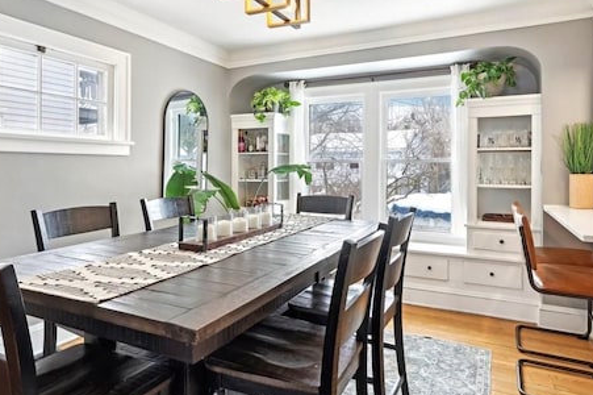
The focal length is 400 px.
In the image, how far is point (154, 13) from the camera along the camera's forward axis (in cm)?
325

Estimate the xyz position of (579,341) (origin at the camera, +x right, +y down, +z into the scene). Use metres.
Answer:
(2.02, 1.02, 2.92)

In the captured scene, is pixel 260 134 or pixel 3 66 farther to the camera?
pixel 260 134

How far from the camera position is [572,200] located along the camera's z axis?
2.94 meters

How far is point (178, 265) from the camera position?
151 centimetres

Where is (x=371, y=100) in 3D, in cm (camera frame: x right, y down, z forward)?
(80, -104, 425)

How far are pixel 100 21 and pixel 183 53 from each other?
887 millimetres

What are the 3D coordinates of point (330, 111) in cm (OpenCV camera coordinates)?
(39, -98, 451)

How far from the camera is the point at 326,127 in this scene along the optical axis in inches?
179

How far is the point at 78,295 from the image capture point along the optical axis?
1.15 m

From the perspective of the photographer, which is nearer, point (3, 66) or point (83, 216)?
point (83, 216)

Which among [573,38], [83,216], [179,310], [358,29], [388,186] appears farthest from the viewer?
[388,186]

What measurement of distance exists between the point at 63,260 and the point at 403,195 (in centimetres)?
332

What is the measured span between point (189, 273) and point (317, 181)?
3.25 meters

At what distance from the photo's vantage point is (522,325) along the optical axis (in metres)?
3.06

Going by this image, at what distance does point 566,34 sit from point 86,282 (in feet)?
11.7

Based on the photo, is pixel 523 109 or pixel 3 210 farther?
pixel 523 109

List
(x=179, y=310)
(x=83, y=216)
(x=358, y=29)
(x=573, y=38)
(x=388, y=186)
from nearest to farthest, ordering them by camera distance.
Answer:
1. (x=179, y=310)
2. (x=83, y=216)
3. (x=573, y=38)
4. (x=358, y=29)
5. (x=388, y=186)

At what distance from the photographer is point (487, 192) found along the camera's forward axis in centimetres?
365

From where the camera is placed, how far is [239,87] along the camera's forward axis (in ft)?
14.8

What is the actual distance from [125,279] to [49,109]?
2.05m

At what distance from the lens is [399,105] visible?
4.17m

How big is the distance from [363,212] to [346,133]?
89cm
